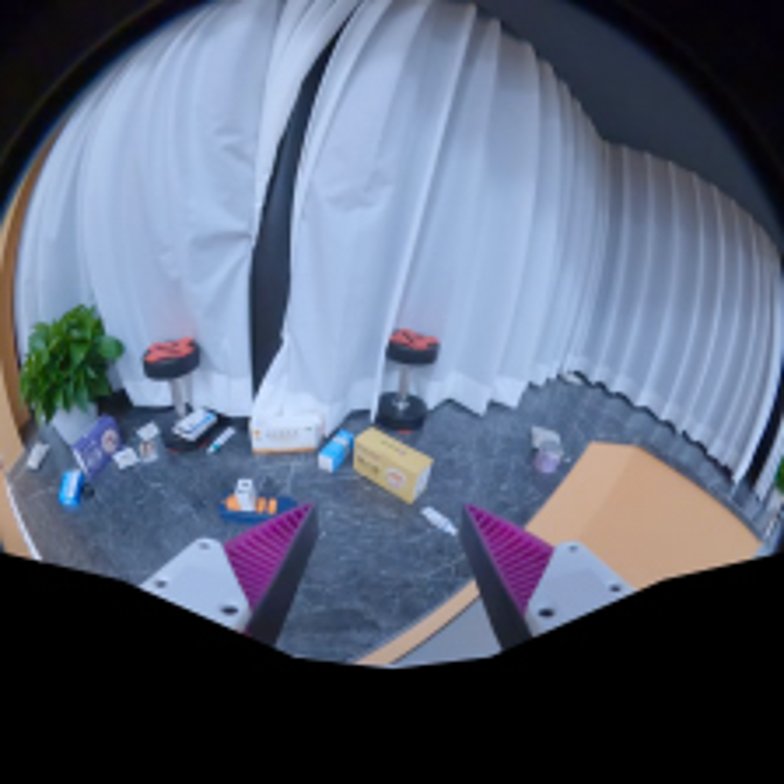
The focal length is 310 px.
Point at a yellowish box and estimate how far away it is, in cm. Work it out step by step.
Pixel: (383, 460)
Opposite edges: (356, 448), (425, 482)
Apparent size = sqrt((425 - 356)^2 + (482 - 448)^2) = 77 px
True size ≈ 17.6 cm
Depth = focal length * true size / apparent size = 310 * 17.6 / 77 = 70.9 cm
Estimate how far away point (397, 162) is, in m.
0.500
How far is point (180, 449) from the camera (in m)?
0.654
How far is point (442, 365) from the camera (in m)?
0.962
